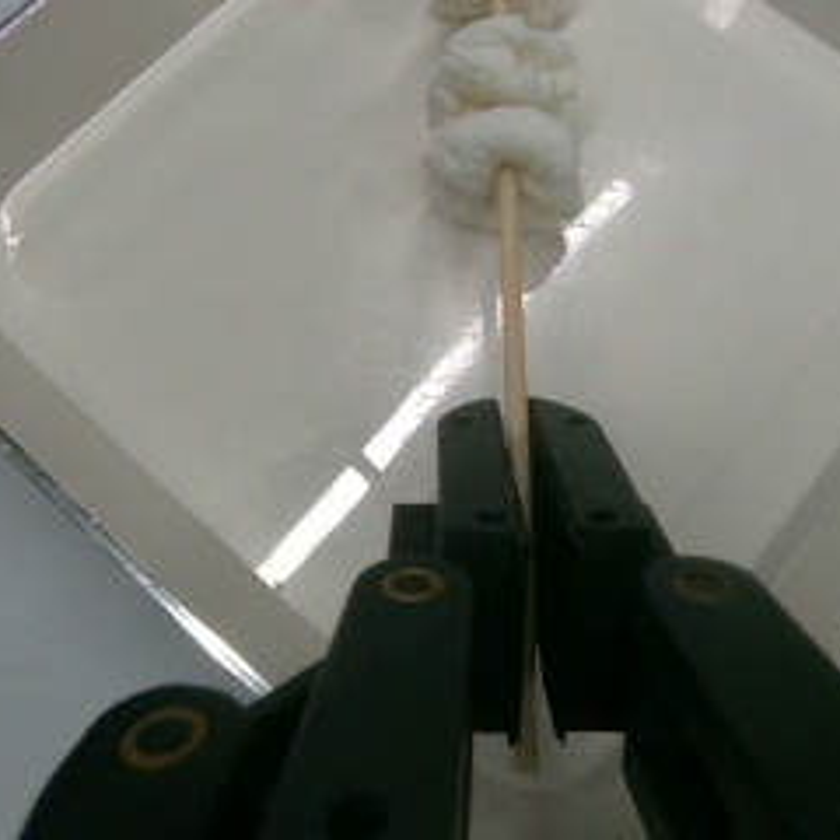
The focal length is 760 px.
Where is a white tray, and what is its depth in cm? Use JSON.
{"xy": [169, 278], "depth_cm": 12.3}
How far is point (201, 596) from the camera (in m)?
0.102
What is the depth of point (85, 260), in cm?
12.4
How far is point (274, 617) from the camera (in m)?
0.107
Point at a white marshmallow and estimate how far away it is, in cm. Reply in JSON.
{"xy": [509, 64], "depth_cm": 10.3}
